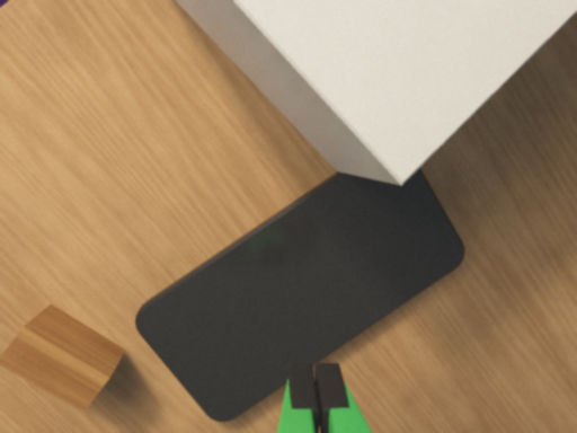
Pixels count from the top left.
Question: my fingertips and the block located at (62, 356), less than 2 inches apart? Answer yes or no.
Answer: No

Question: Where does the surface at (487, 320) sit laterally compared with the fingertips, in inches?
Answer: Right: 3.9 inches

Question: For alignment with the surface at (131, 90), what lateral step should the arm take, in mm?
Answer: Left: 73 millimetres

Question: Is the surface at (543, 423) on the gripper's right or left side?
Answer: Right

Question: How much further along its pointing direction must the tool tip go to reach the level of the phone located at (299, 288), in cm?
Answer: 6.9 centimetres

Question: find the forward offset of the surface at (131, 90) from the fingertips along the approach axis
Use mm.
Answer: 74 millimetres

